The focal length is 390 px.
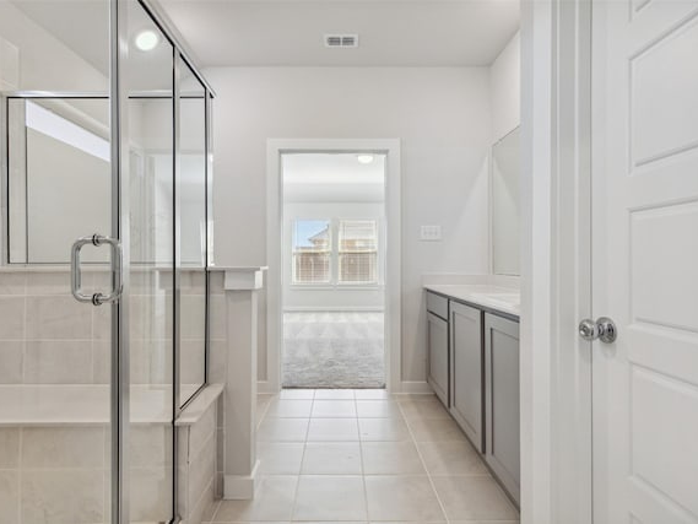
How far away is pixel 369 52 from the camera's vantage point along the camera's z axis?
3089mm

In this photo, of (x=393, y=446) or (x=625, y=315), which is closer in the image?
(x=625, y=315)

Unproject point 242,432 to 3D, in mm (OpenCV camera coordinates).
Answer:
(-493, 787, 1806)

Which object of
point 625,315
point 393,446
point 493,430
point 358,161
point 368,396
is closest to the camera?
point 625,315

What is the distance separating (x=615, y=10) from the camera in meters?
1.08

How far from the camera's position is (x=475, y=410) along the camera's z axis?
2.12 metres

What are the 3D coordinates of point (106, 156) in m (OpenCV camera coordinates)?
(-0.76, -0.33, 1.21)

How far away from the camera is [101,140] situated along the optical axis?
49.0 inches

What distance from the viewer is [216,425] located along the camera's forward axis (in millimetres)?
1780

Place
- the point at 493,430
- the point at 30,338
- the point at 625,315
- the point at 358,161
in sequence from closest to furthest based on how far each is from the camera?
1. the point at 625,315
2. the point at 30,338
3. the point at 493,430
4. the point at 358,161

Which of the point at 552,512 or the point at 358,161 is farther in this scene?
the point at 358,161

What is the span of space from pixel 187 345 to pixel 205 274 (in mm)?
337

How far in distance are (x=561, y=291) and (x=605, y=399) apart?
0.32 metres

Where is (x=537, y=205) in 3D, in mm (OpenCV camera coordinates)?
(583, -174, 1234)

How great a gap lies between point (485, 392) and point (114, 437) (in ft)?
5.29

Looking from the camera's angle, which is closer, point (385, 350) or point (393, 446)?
point (393, 446)

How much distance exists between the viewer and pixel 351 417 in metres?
2.78

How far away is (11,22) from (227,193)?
7.31 feet

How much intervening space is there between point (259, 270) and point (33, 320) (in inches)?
33.4

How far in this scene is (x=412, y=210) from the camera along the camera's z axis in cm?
335

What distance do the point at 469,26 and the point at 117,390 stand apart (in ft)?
9.95

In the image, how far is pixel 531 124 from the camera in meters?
1.28

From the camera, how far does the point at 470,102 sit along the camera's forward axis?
3.36m
